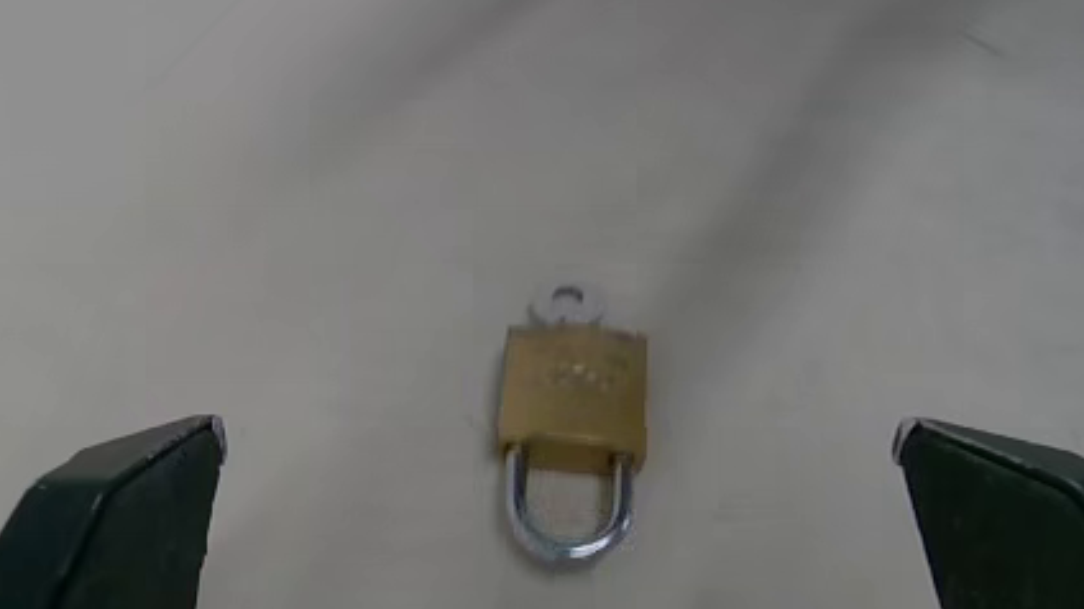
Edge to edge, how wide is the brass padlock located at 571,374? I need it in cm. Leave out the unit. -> 2.3
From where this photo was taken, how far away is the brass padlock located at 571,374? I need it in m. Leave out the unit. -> 0.159
